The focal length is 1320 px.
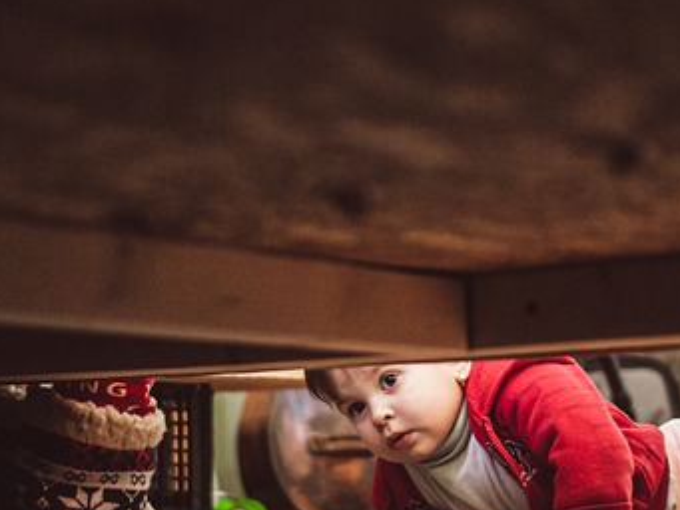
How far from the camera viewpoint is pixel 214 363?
114cm

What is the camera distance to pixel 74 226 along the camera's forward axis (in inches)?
30.6

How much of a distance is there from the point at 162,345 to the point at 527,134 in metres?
0.65

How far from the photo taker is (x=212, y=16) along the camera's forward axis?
45 centimetres

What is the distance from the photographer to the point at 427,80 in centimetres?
52

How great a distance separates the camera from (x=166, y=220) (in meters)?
0.77

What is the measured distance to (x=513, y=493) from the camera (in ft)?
4.96

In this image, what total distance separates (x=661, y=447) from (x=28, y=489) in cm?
73

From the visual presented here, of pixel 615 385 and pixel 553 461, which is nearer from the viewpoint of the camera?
pixel 553 461

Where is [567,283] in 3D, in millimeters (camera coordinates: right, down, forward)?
(160, 20, 930)

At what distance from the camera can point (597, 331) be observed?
91 centimetres

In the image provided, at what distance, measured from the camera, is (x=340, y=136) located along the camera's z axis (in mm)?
587

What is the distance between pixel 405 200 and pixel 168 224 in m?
0.15

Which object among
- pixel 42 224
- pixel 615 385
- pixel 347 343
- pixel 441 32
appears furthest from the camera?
pixel 615 385

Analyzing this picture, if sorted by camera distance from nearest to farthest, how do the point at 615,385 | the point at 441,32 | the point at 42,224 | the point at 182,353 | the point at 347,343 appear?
the point at 441,32 → the point at 42,224 → the point at 347,343 → the point at 182,353 → the point at 615,385

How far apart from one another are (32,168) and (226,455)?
2.77 meters

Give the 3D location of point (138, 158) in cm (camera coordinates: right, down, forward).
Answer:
(-9, -5, 61)

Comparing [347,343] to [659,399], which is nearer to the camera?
[347,343]

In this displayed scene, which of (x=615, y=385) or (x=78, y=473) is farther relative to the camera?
(x=615, y=385)

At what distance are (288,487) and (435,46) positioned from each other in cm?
239

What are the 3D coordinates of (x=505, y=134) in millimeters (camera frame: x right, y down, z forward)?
(73, -53, 585)

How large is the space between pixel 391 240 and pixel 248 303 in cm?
11

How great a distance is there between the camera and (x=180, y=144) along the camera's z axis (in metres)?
0.59
